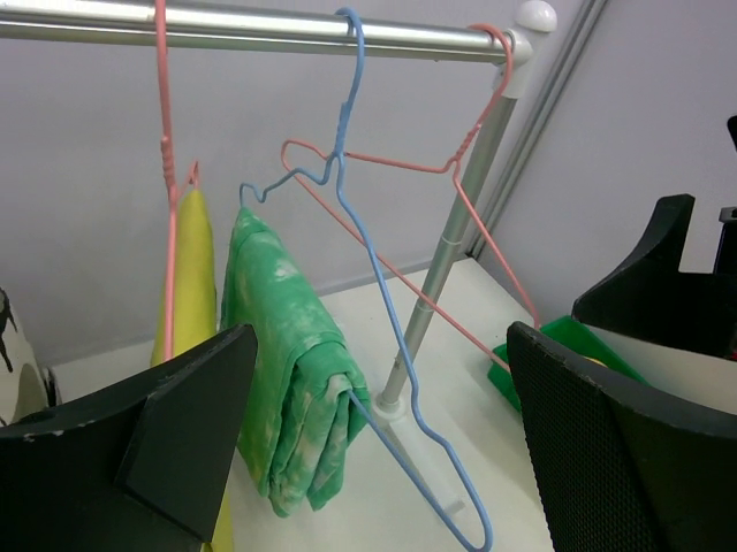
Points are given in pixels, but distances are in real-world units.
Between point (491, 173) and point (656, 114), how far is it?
Estimated: 12.4 inches.
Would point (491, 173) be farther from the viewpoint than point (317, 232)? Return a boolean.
True
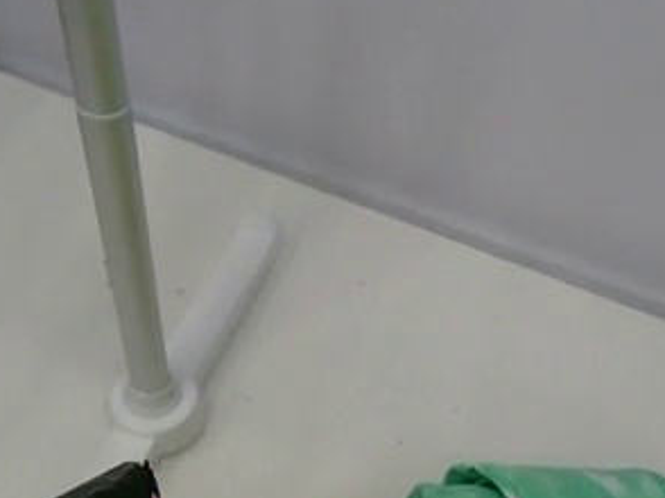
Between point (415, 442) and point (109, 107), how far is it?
Estimated: 12.8 inches.
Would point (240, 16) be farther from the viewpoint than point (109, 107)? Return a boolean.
True
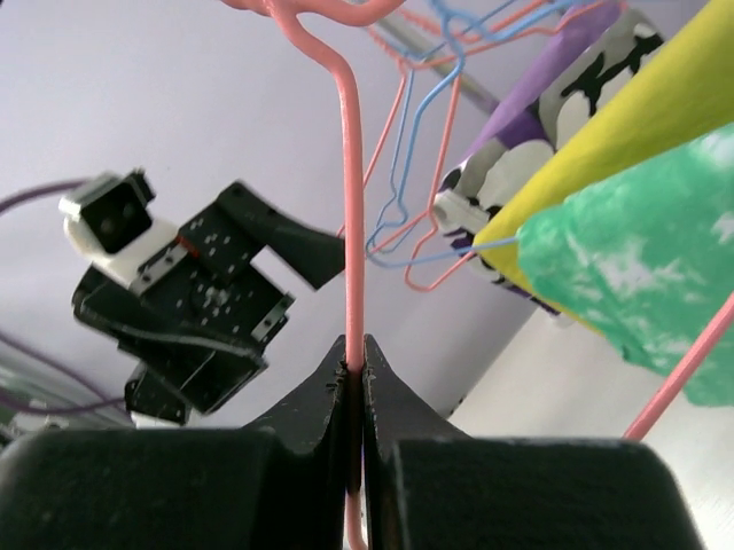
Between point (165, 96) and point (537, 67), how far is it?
Estimated: 20.2 inches.
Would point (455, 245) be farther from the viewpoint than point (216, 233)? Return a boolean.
True
